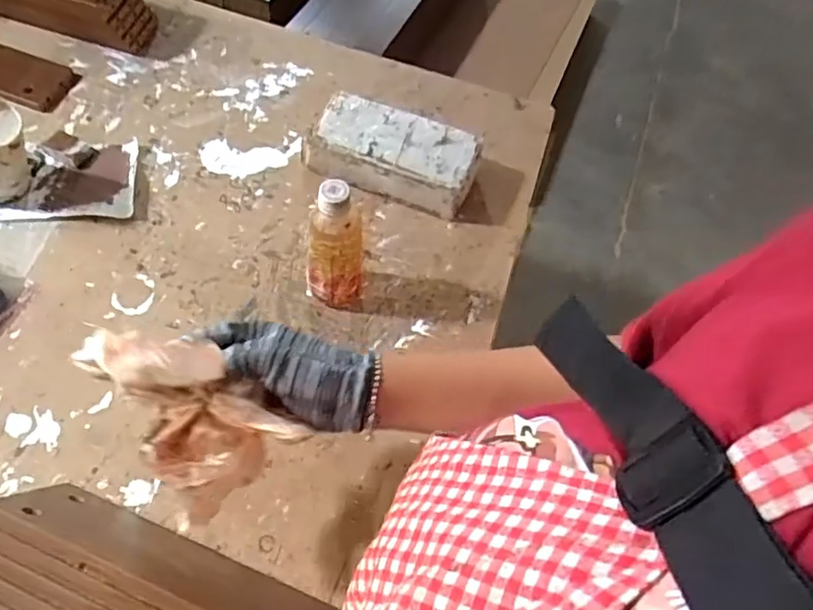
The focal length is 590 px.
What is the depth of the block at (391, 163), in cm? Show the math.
Edges: (310, 128), (472, 185)
Actual span ≈ 22.1 cm
Span in the image = √((472 − 310)² + (185 − 128)²) = 172 px
Depth = focal length × actual span / span in the image = 590 × 22.1 / 172 = 75.8 cm
